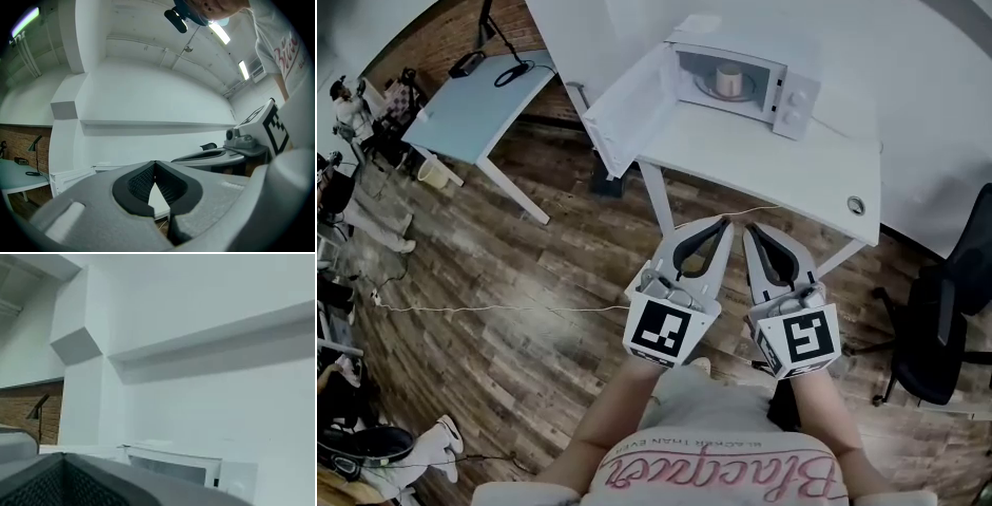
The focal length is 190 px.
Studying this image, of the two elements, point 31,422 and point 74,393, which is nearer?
point 74,393

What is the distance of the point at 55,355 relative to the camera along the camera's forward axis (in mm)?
1459

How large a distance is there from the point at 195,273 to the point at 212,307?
21.4 centimetres

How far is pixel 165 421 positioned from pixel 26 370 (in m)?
1.702

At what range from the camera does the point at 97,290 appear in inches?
42.46

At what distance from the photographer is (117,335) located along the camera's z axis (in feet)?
3.474

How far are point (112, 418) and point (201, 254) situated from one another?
3.219 ft

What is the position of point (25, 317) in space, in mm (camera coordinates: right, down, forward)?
(-1856, -938, 2114)

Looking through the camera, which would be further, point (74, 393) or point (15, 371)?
point (15, 371)

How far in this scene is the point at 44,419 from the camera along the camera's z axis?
1551 millimetres

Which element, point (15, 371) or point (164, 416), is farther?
point (15, 371)

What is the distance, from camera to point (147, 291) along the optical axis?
1003 mm

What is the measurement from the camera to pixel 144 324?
38.38 inches

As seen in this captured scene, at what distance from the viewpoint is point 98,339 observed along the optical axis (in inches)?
40.66

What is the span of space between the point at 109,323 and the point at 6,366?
2252 millimetres

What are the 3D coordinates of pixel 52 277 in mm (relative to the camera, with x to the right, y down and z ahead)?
(-1225, -1325, 1866)

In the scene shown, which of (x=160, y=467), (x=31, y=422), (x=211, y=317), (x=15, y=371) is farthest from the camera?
(x=15, y=371)

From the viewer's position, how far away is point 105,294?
1130 millimetres

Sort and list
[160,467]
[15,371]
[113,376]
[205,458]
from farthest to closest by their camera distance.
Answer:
[15,371] → [113,376] → [160,467] → [205,458]

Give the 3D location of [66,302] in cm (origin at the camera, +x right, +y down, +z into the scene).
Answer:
(-58.8, -54.6, 110.5)

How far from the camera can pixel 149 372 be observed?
3.620 feet

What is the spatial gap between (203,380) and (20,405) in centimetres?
220.3

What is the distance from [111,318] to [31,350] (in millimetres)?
1307
